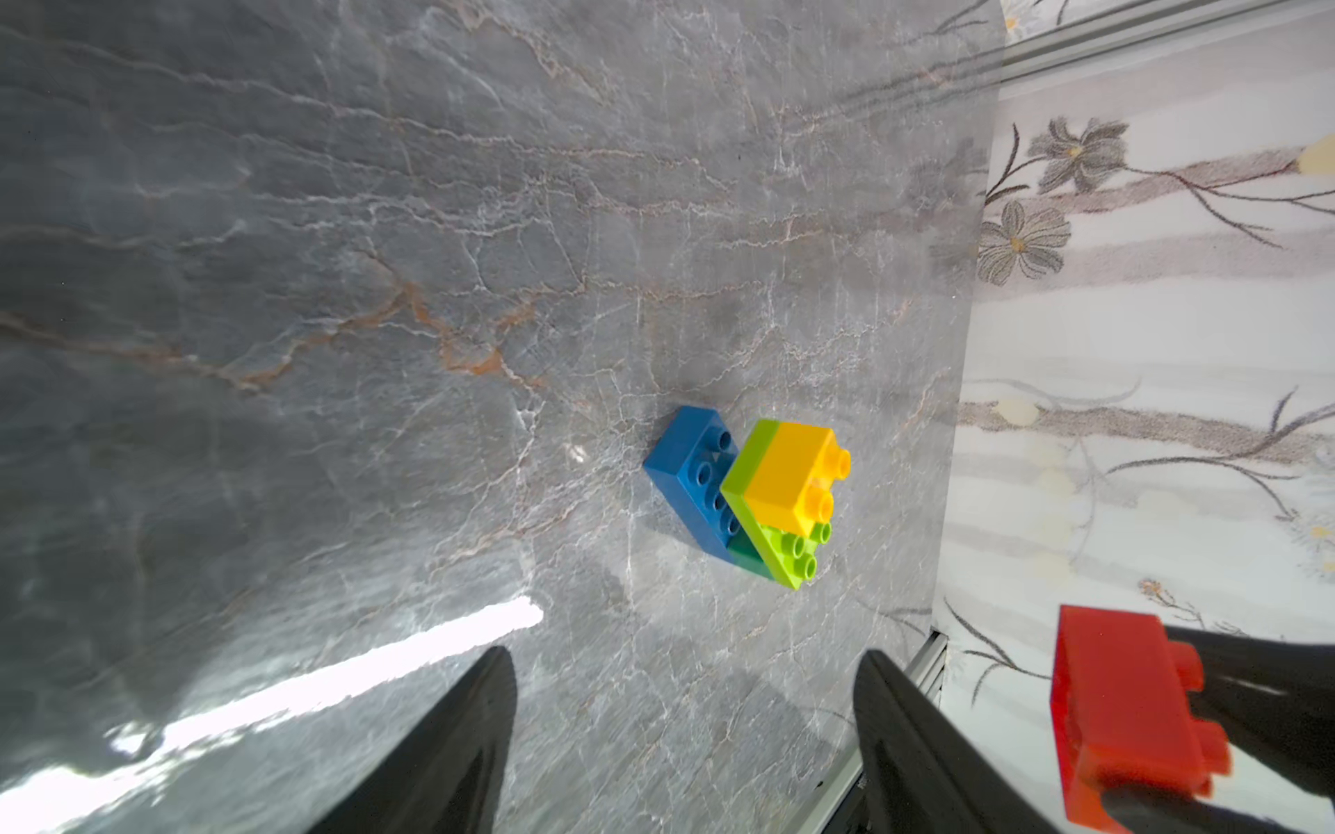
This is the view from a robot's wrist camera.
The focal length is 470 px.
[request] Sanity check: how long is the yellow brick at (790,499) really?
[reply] ~3.5 centimetres
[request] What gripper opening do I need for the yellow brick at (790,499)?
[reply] ~2.3 centimetres
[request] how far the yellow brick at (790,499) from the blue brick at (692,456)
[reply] ~4.6 centimetres
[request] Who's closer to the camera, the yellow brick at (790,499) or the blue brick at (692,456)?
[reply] the yellow brick
